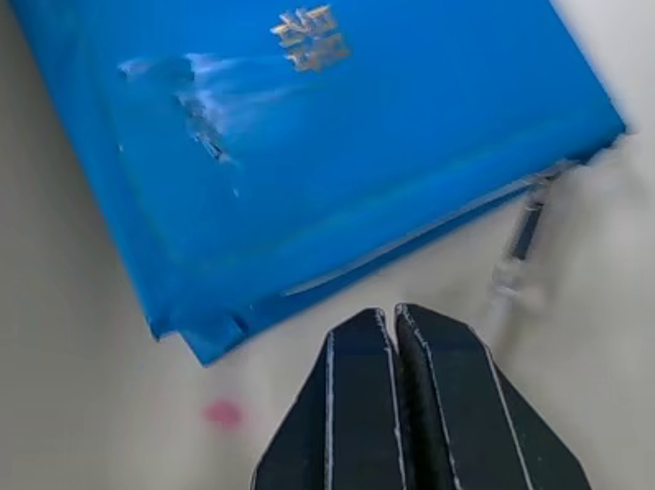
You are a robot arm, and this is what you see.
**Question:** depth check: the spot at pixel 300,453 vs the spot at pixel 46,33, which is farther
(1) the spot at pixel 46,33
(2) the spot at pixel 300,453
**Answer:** 1

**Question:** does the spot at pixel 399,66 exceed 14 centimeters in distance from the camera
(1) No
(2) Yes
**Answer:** 1

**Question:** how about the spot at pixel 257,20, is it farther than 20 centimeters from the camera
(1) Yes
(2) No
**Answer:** 2

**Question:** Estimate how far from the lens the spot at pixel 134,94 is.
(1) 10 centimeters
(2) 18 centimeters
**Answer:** 1

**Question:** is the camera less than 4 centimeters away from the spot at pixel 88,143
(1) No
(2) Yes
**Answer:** 1

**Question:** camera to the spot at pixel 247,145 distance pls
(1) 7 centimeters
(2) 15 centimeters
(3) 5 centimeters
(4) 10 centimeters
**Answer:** 4

